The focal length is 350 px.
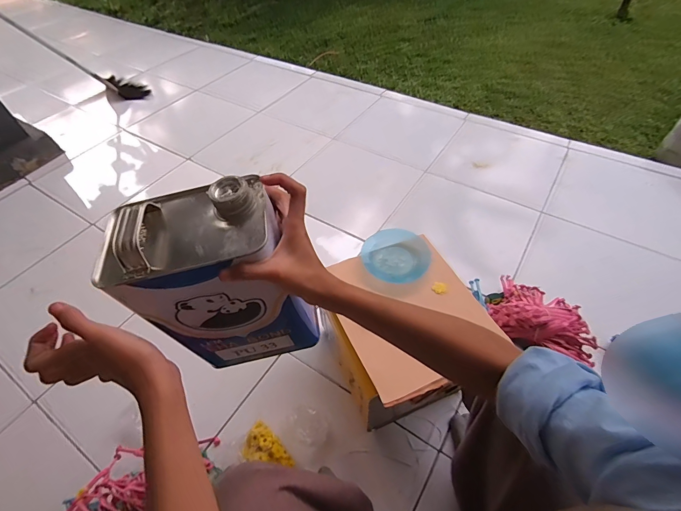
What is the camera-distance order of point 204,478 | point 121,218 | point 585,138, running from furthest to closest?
1. point 585,138
2. point 121,218
3. point 204,478

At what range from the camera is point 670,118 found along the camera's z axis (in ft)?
5.596

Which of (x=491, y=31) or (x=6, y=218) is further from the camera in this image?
(x=491, y=31)

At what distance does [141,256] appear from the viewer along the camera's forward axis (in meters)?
0.324

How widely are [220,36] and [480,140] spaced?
202.8cm

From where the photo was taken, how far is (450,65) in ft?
7.005

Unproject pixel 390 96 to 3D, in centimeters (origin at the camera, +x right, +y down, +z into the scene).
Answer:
(21.5, -68.1, 150.2)

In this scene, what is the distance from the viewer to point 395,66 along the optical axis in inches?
83.15

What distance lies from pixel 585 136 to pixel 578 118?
0.161m

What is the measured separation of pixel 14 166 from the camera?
1.210 meters

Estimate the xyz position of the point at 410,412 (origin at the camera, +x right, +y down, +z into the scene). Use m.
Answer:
(0.147, 0.330, 0.736)

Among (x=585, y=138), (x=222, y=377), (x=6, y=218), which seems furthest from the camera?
(x=585, y=138)

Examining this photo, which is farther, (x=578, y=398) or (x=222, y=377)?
(x=222, y=377)

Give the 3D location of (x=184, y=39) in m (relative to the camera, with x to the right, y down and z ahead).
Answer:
(-0.915, -1.263, 2.055)

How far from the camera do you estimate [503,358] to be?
32.7 centimetres

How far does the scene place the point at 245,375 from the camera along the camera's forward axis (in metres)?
0.779

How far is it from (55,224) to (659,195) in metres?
1.971

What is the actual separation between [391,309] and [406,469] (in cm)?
47.2

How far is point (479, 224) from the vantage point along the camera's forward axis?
2108 millimetres

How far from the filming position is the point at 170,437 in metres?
0.287

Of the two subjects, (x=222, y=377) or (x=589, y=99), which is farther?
(x=589, y=99)

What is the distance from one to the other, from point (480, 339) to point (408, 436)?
461mm

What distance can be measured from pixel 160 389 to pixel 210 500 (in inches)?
3.98
